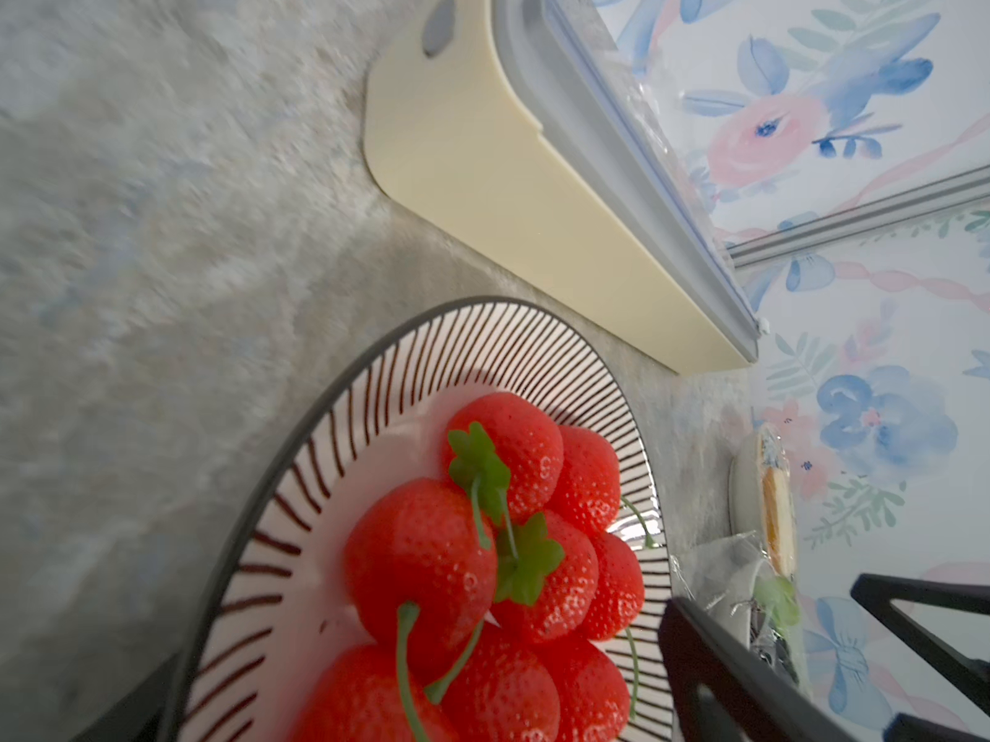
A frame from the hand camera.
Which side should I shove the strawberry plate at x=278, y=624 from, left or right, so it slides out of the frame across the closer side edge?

right

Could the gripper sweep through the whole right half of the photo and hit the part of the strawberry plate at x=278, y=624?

no

